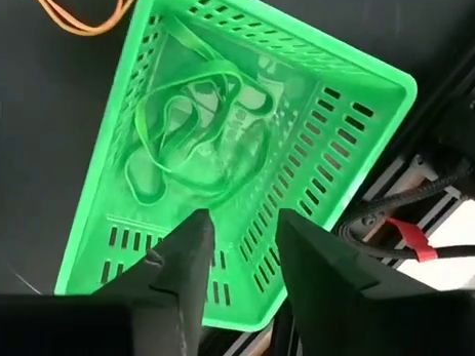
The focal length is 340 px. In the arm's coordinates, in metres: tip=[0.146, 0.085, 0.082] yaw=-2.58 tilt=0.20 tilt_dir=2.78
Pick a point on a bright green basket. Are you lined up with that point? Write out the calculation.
Bright green basket: at (255, 111)
Where the gripper would land: (219, 127)
Error right in the picture: about 0.020 m
Error up in the picture: about 0.007 m
Picture right, in the arm's axes = (cos(yaw), sin(yaw)) = (cos(-2.58), sin(-2.58)) = (-0.846, -0.533)
Picture up, in the arm's axes = (-sin(yaw), cos(yaw)) = (0.533, -0.846)
Move = error right * picture right + error up * picture up = 0.020 * (-0.846, -0.533) + 0.007 * (0.533, -0.846) = (-0.013, -0.017) m
Target = tip + move = (0.146, 0.085) + (-0.013, -0.017) = (0.133, 0.068) m
Length of the move = sqrt((-0.013)^2 + (-0.017)^2) = 0.021 m
Lined up (within 0.02 m)? 0.021 >= 0.02, so no
